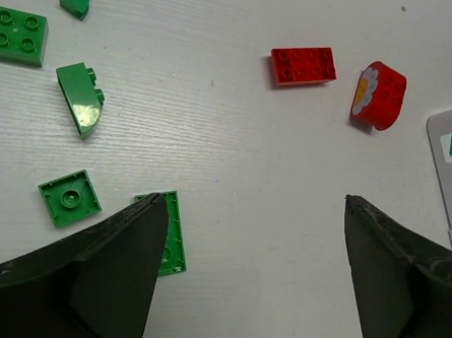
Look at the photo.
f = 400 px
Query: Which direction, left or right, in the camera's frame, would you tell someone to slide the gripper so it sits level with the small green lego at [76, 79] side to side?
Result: Left.
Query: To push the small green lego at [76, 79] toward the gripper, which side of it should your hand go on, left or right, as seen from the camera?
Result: Left.
